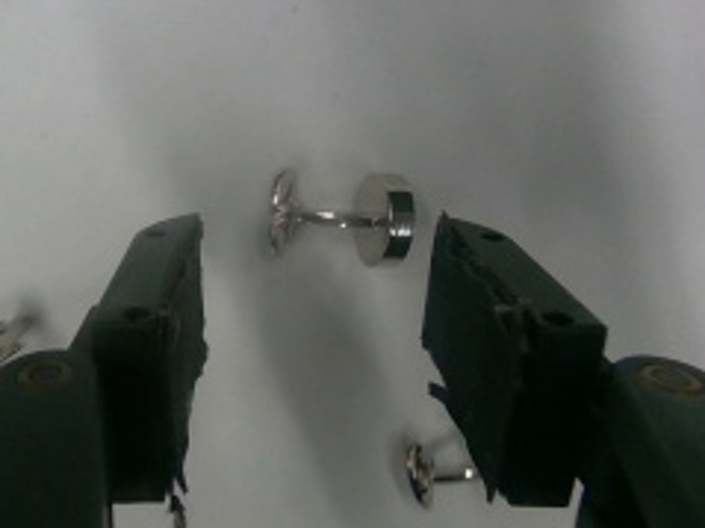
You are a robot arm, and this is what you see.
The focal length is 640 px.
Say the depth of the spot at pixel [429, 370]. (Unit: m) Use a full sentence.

In this image, the depth of the spot at pixel [429, 370] is roughly 0.150 meters.

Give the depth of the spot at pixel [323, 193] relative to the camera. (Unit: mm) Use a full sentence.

The spot at pixel [323, 193] has a depth from the camera of 132 millimeters.

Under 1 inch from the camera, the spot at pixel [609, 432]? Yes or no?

No

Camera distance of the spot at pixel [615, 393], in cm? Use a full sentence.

Relative to the camera, the spot at pixel [615, 393] sits at a depth of 7.5 centimeters.

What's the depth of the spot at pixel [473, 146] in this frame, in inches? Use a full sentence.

The spot at pixel [473, 146] is at a depth of 5.4 inches.

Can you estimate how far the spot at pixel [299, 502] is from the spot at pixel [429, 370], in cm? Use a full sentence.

A string stretched from the spot at pixel [429, 370] to the spot at pixel [299, 502] would measure 4.4 centimeters.

